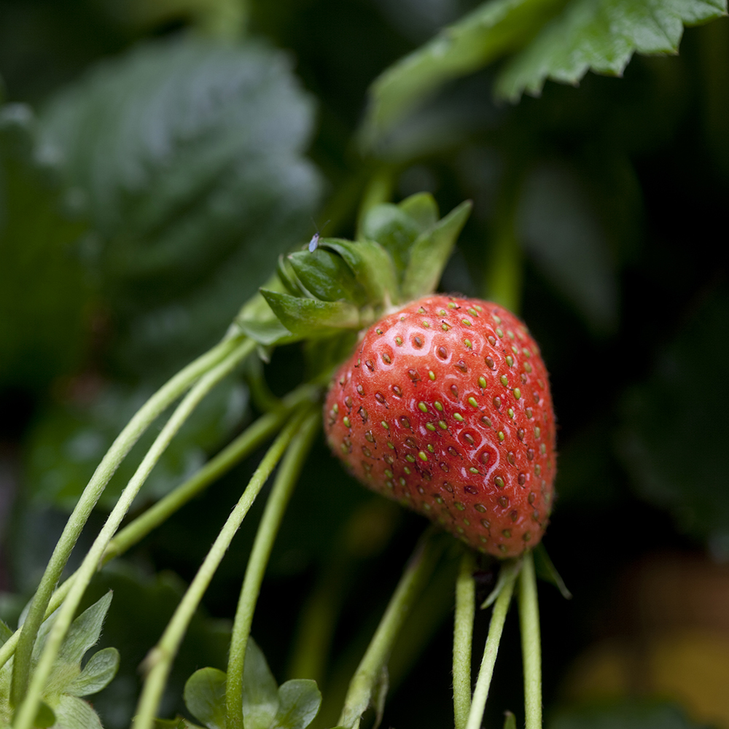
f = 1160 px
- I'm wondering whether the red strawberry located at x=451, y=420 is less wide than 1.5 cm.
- No.
